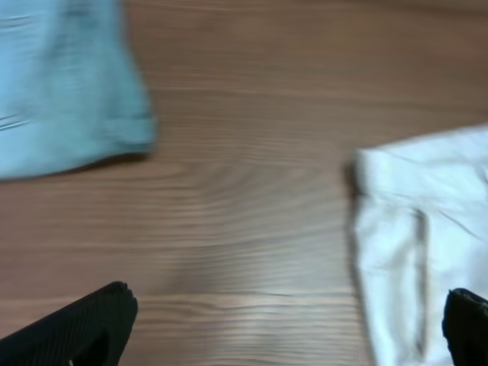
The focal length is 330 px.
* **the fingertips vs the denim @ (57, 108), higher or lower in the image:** lower
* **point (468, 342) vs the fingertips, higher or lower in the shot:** lower
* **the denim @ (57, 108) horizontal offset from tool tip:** left by 204 millimetres
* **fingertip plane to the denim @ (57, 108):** 215 millimetres
